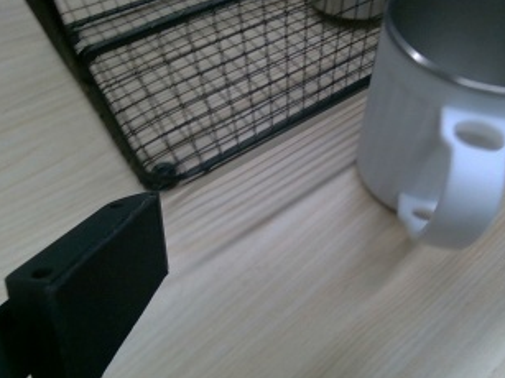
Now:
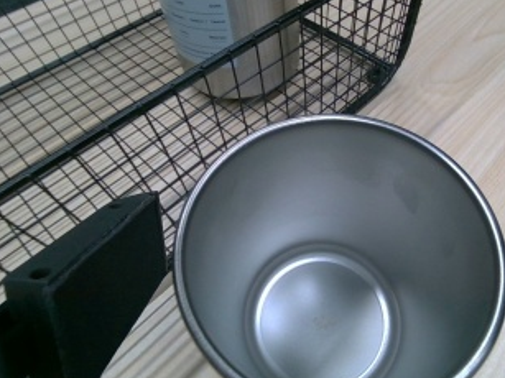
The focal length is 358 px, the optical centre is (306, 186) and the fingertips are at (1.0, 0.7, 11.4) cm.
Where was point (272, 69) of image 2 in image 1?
[380, 0]
